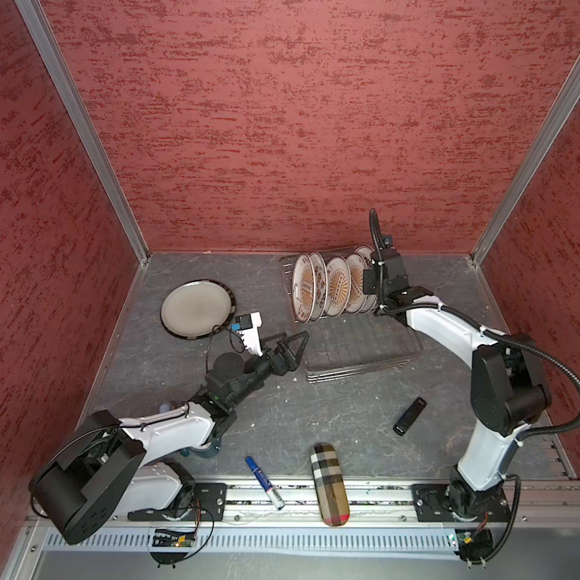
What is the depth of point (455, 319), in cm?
59.9
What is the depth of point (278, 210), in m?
1.135
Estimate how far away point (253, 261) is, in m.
1.236
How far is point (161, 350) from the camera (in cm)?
100.0
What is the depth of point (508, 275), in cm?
111.9
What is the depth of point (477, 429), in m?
0.591
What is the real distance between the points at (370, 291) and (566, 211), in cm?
53.8
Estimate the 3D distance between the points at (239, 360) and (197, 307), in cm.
46.6
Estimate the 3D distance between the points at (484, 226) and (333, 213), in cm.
53.2
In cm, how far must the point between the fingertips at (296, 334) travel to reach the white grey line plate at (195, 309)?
40.8
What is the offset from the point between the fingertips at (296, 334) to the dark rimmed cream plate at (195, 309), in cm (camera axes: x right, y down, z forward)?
-30.6, -4.0, 26.5
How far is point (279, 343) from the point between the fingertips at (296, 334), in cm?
10.3
